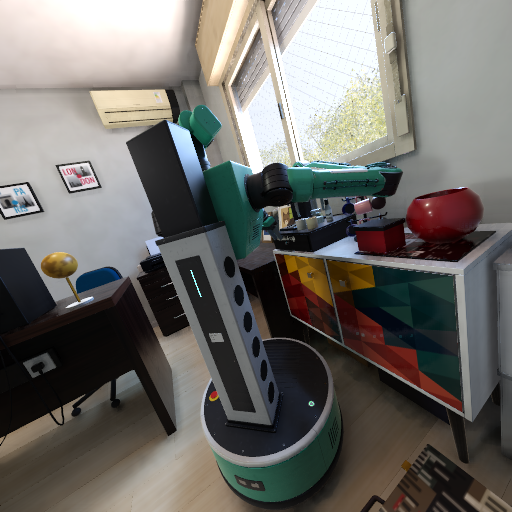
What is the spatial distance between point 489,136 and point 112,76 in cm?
286.0

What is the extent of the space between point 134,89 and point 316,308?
112.60 inches

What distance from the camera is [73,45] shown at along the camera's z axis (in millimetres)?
1549

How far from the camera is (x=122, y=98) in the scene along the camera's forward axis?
1.94m

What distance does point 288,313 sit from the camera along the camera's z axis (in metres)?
1.34

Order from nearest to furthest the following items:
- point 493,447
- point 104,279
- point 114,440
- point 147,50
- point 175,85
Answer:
point 493,447 < point 114,440 < point 104,279 < point 147,50 < point 175,85

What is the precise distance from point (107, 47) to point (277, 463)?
2.89 meters

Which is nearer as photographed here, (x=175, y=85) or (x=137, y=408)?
(x=137, y=408)

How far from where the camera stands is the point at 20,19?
1301 mm

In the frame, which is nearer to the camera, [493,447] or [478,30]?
[478,30]

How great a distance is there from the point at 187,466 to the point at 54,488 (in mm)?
694

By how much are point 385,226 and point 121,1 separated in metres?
2.27

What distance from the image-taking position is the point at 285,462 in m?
0.59

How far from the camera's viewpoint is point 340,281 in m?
0.77

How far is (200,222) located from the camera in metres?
0.53

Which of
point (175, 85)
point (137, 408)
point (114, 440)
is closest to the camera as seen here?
point (114, 440)

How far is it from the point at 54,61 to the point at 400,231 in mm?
2806

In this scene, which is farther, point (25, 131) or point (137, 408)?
point (25, 131)

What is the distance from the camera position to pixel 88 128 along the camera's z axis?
1.99m

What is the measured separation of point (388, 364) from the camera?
0.74m

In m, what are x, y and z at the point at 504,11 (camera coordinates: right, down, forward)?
(0.682, -0.671, 0.540)

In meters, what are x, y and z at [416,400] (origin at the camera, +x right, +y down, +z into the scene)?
(0.691, 0.622, 0.847)

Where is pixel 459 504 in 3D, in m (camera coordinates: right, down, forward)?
(0.469, 0.573, 0.453)
